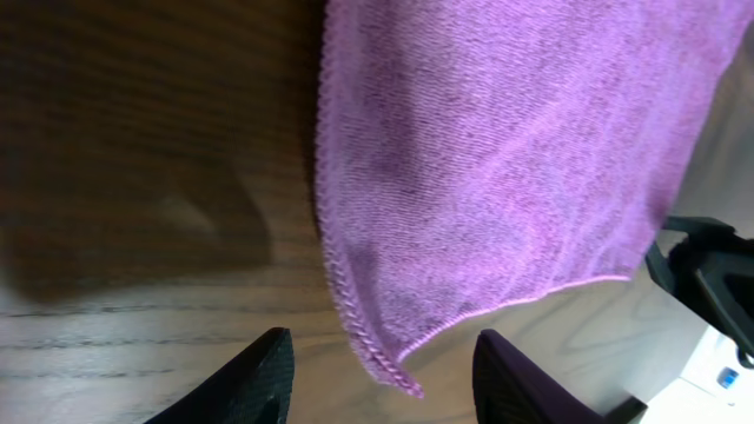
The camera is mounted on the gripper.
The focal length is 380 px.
[request] how much sideways and how much vertical for the gripper to target the mauve cloth near [514, 107]
[reply] Translate 5.1 cm to the right and 4.5 cm up.
[request] Measured only along the gripper's pointing direction, how far away from the fingertips is the mauve cloth near [514, 107]?
[reply] Looks like 7.5 cm.
